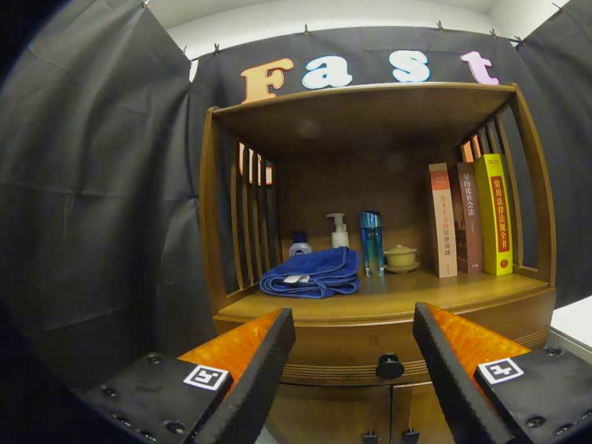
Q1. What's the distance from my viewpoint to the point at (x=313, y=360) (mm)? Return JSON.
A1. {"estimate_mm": 367}

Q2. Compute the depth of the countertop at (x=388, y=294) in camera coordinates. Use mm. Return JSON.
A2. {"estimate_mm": 452}

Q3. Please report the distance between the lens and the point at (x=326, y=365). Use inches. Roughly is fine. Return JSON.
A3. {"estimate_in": 14}

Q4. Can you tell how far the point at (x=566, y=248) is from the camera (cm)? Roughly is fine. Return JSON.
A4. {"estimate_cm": 70}

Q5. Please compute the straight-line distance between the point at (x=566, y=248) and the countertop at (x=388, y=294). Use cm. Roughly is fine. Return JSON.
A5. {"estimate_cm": 108}

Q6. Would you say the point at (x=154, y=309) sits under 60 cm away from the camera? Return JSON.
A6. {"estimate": false}

